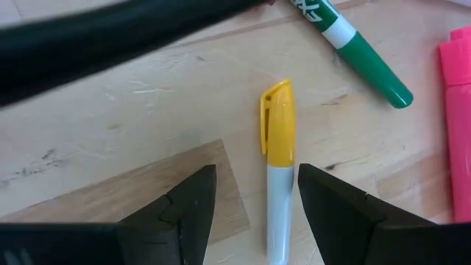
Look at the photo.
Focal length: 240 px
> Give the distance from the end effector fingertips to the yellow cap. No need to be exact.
3 cm
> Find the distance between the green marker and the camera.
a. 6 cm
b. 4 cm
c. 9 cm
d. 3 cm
c.
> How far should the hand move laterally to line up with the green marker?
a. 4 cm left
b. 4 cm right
b.
